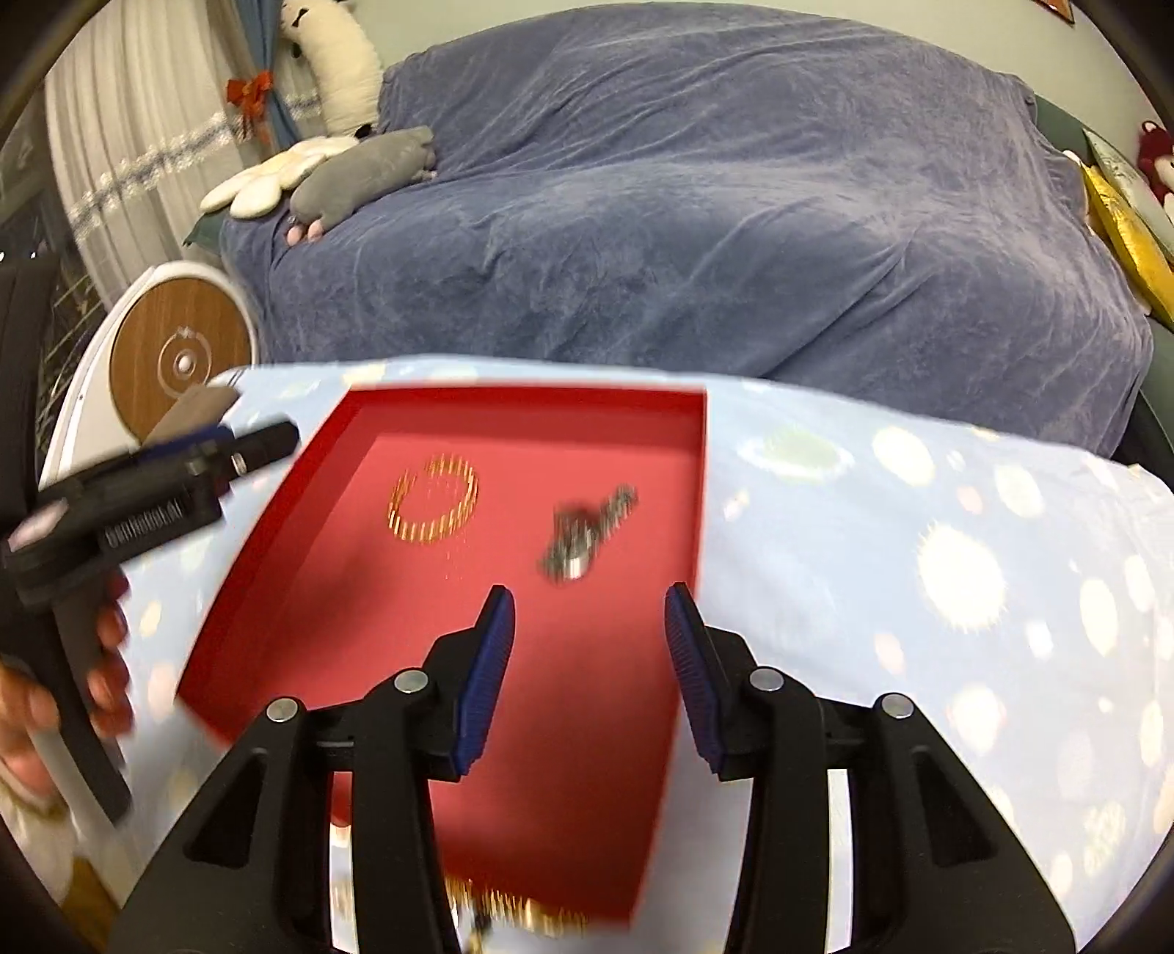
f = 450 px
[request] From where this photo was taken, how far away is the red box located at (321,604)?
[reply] 23 centimetres.
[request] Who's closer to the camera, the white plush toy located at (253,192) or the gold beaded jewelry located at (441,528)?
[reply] The gold beaded jewelry.
